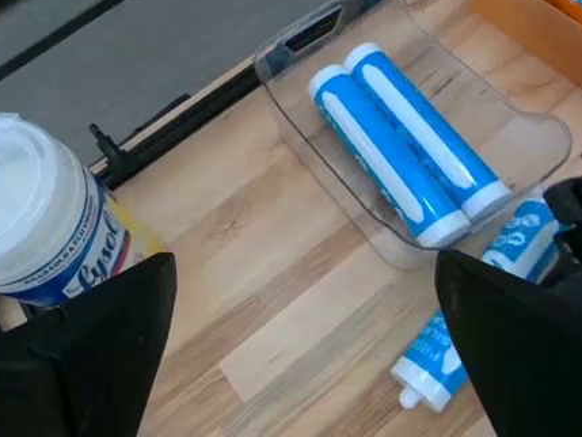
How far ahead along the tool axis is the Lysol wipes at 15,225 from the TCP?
Still 13.8 centimetres.
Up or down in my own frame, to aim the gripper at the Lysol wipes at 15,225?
In the gripper's frame, pointing straight at the Lysol wipes at 15,225 requires the gripper to move down.
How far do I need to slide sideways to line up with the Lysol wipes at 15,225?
Roughly 16.0 centimetres left for the Lysol wipes at 15,225.
